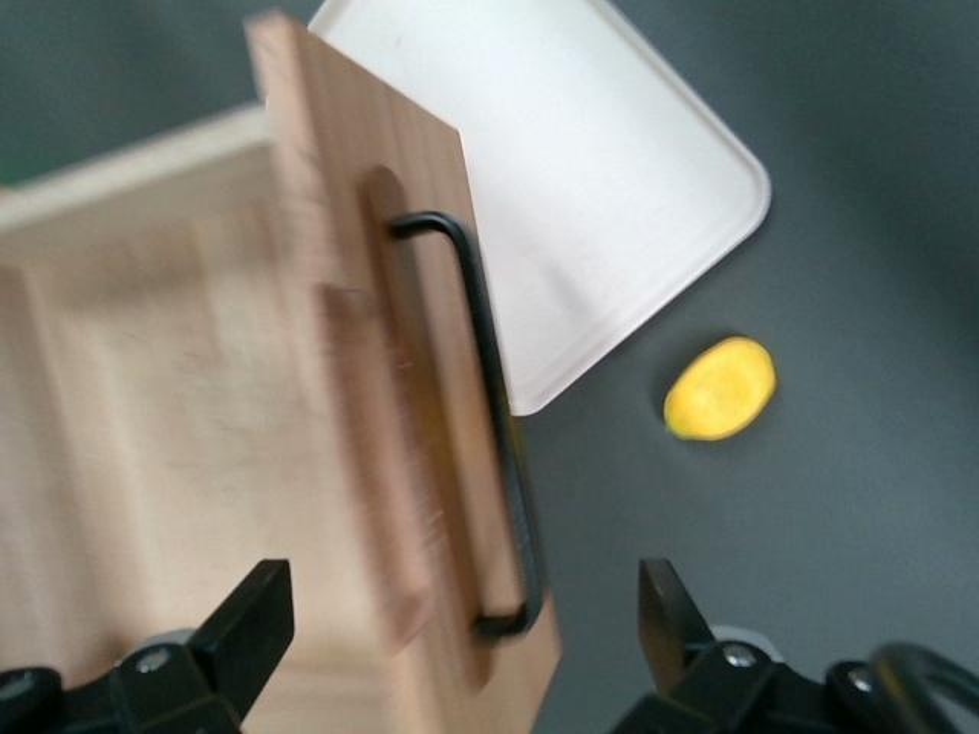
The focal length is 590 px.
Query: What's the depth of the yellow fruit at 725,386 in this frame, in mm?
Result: approximately 417 millimeters
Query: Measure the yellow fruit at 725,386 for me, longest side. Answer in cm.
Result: approximately 8.5 centimeters
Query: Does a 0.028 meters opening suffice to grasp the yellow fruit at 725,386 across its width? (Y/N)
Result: N
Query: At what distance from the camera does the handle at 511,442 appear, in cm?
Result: approximately 20.6 centimeters
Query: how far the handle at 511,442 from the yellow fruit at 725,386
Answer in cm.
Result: approximately 26.3 centimeters
